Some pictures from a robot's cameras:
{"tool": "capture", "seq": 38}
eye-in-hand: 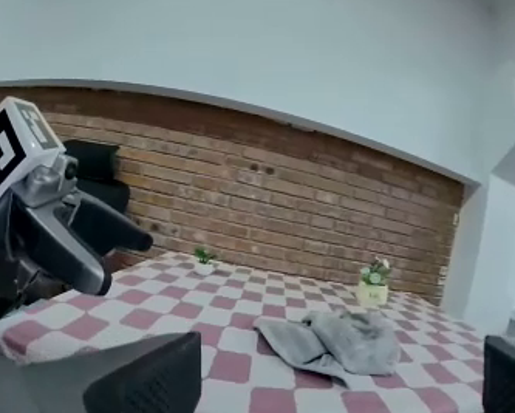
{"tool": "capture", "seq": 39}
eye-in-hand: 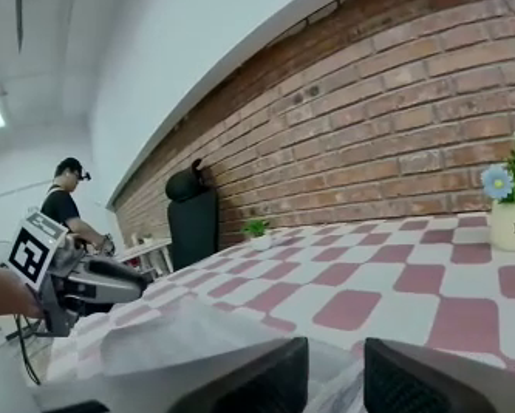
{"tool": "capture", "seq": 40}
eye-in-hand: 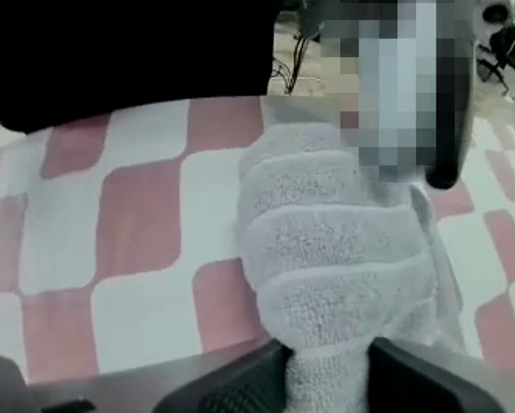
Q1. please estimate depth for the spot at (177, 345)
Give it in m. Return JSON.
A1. {"answer_m": 0.126}

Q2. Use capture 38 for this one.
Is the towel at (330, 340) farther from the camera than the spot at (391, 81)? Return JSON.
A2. {"answer": false}

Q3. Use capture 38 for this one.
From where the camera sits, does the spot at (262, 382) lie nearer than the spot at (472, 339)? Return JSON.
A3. {"answer": true}

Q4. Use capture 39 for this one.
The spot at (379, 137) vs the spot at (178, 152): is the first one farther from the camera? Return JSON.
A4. {"answer": false}

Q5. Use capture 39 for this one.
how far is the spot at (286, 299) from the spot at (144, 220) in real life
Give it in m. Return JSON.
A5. {"answer_m": 2.595}

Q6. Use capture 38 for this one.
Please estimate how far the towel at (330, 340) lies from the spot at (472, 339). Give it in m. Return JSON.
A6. {"answer_m": 0.532}

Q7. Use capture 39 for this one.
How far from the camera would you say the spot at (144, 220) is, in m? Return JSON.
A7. {"answer_m": 2.598}

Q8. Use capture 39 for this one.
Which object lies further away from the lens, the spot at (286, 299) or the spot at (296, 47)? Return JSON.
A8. {"answer": "spot at (296, 47)"}

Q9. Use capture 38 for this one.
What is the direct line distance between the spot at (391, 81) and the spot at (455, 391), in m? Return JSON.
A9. {"answer_m": 1.201}

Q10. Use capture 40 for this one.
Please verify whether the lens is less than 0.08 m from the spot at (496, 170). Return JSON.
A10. {"answer": false}

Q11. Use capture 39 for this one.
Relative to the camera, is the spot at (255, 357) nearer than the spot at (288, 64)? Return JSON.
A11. {"answer": true}

